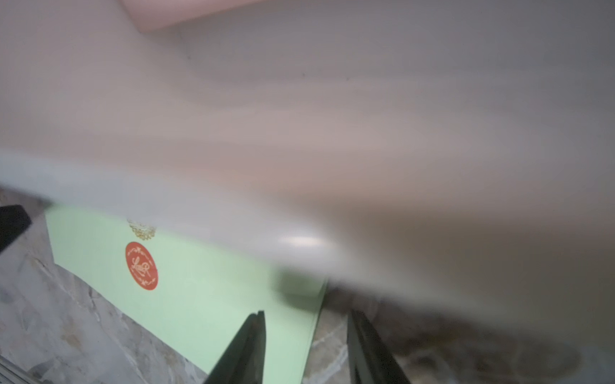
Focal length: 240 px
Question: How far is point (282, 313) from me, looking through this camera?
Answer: 11.1 cm

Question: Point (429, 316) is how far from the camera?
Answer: 8.3 cm

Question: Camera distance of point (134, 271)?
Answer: 15.5 cm

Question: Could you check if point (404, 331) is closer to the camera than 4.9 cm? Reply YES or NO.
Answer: NO

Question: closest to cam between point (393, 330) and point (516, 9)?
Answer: point (516, 9)

